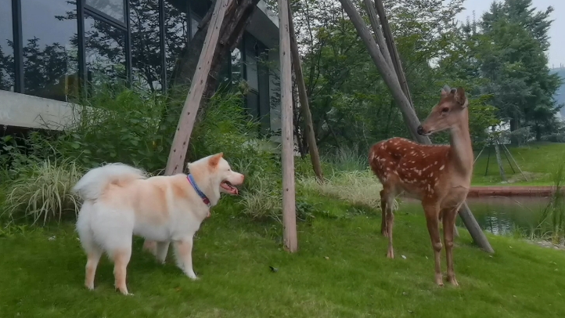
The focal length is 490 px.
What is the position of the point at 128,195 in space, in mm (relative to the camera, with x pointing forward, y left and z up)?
(3338, 1066, -253)

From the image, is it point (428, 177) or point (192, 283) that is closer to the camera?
point (192, 283)

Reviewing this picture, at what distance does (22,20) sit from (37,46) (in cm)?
43

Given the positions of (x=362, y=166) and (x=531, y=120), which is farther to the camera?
(x=531, y=120)

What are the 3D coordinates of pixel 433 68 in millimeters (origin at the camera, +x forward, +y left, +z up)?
(15493, -4702, 2819)

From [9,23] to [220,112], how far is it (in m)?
3.23

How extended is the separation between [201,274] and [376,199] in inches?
162

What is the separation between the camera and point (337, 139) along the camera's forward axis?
577 inches

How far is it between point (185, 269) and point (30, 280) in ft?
3.59

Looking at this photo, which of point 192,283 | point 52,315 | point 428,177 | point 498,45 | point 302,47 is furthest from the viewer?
point 498,45

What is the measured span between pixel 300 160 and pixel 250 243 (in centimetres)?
526

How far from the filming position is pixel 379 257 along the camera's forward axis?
15.9ft

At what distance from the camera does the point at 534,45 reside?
30.4m

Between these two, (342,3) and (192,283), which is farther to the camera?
(342,3)

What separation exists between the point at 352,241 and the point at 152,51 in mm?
7193

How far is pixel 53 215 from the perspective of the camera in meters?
4.71

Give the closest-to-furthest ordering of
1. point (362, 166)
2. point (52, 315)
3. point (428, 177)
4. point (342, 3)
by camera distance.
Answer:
point (52, 315) → point (428, 177) → point (342, 3) → point (362, 166)

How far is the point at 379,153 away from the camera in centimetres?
533

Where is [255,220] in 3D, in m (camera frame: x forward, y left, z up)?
(5.54, 0.31, -0.70)

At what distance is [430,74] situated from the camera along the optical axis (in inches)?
597

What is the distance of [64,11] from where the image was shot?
792 centimetres

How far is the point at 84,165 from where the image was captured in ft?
17.0

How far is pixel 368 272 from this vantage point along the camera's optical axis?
4307 mm
